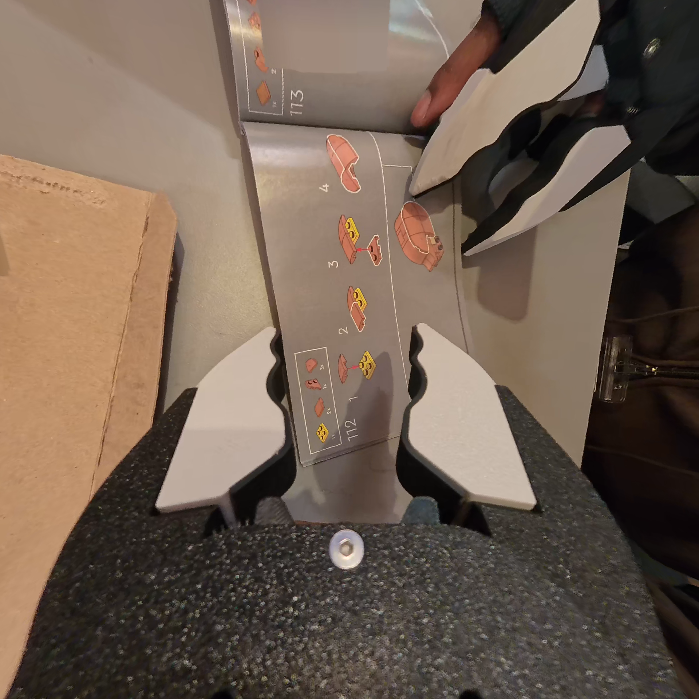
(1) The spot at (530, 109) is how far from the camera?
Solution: 13.6 cm
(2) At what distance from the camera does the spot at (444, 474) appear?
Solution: 6.6 cm
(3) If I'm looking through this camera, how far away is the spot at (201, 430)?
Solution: 7.6 cm
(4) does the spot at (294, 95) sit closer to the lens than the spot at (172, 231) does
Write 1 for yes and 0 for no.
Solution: 0
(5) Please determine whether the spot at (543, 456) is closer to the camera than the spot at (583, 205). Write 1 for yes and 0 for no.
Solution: 1
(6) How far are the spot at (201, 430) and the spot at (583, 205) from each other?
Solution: 33.2 cm
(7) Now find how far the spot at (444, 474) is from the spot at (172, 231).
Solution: 14.0 cm
